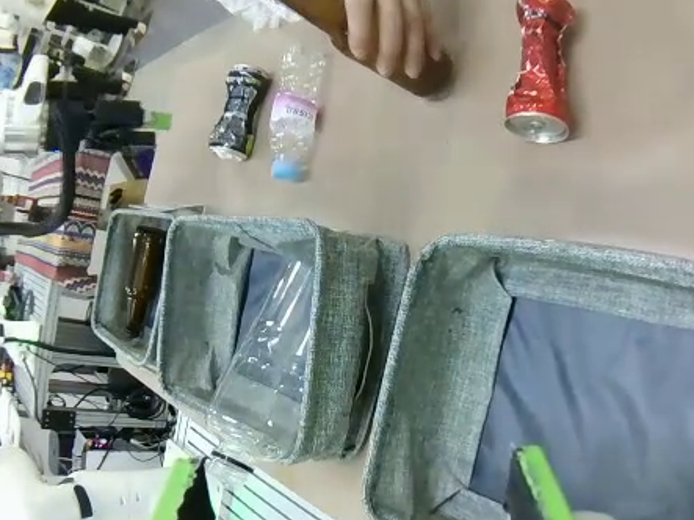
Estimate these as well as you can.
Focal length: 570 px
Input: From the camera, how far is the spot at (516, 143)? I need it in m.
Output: I'd say 0.469 m.
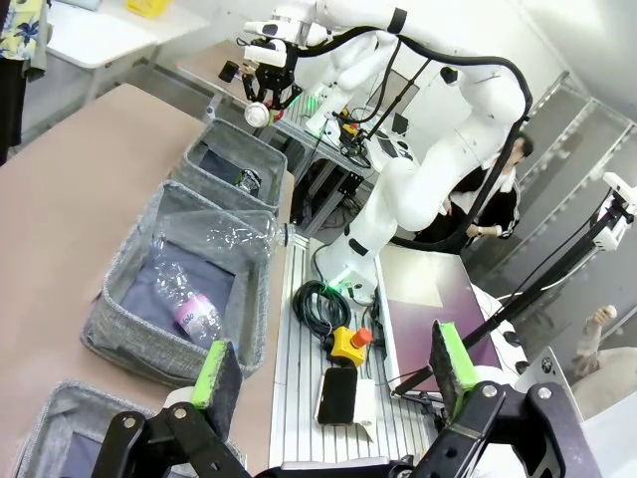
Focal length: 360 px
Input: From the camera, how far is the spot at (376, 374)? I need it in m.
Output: I'd say 0.881 m.
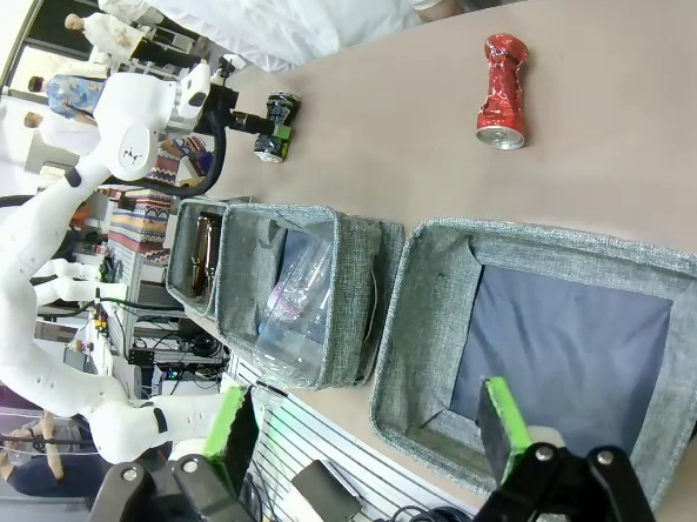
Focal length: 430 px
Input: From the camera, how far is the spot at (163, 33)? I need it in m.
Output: I'd say 4.105 m.
